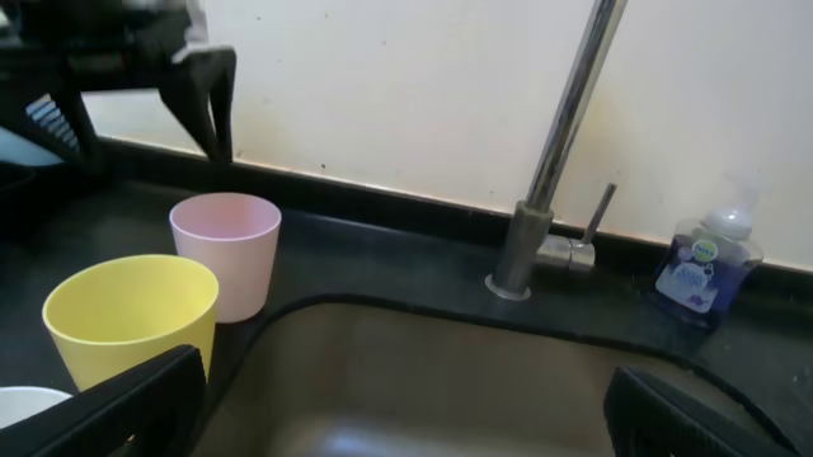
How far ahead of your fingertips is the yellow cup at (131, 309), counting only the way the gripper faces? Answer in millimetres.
124 mm.
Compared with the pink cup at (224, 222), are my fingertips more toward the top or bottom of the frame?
Bottom.
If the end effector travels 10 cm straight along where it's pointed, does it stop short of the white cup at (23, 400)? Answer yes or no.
No.
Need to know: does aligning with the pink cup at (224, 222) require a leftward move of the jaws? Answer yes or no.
Yes.
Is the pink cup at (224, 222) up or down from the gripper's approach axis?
Down.
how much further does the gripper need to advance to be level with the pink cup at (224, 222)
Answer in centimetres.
22.2 cm.
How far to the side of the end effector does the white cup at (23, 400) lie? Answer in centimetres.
Left 21.8 cm.
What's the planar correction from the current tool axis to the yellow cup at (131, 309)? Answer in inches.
Left 6.7 in / down 3.4 in.
